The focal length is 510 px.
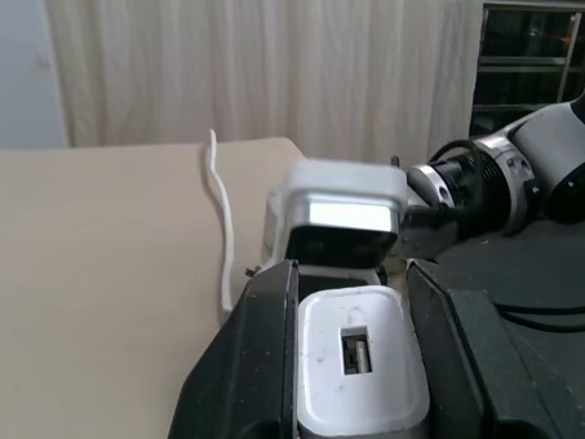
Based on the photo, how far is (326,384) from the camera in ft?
0.264

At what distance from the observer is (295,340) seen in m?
0.074

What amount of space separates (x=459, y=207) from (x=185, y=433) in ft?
0.905

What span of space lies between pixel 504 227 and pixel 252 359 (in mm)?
288

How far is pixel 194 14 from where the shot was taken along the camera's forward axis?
4.878 feet

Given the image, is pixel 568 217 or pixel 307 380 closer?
pixel 307 380

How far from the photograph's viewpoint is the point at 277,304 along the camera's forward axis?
0.079 meters

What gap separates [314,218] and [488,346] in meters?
0.119

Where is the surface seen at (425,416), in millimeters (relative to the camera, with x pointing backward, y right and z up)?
(-74, 20, -30)

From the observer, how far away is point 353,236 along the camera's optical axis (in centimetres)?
18.9

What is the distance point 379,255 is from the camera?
0.203 meters

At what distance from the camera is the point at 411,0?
1.487 meters

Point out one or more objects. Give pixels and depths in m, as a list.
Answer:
- white charger (362, 373): 0.081 m

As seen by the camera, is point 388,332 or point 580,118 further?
point 580,118

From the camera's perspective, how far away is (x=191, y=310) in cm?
33.6

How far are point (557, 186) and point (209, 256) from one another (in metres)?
0.255

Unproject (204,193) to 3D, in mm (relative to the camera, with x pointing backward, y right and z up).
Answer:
(-538, -92, 27)

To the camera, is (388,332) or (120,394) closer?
(388,332)
